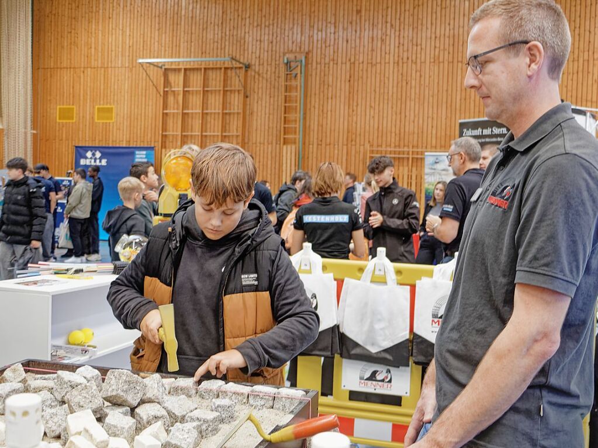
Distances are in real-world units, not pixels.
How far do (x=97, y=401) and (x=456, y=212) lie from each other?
292cm

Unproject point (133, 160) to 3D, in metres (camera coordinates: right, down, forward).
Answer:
(-4.09, -1.56, 13.80)

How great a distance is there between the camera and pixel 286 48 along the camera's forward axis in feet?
42.2

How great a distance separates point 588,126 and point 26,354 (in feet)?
19.0

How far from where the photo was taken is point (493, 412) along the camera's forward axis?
3.76 ft

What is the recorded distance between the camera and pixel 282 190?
24.9 ft

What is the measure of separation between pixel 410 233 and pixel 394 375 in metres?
2.13

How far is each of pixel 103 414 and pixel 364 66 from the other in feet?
39.4

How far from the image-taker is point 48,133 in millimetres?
14750

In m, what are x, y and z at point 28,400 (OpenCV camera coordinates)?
(-0.41, 0.27, 0.85)

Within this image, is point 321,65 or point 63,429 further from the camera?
point 321,65

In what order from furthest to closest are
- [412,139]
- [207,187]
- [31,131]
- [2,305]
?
[31,131] > [412,139] > [2,305] > [207,187]

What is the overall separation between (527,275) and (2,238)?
6.77m

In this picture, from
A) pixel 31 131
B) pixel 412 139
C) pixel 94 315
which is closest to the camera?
pixel 94 315

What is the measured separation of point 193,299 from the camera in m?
1.83

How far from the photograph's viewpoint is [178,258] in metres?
1.87

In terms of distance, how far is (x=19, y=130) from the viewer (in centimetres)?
1421

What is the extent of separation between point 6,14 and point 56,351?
44.3 ft

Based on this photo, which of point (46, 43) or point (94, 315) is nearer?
point (94, 315)

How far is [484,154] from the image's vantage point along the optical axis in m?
4.69

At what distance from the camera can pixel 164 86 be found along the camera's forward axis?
13.6 meters

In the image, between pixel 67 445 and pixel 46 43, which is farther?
pixel 46 43

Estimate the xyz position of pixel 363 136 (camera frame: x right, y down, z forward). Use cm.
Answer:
(146, -195, 1252)
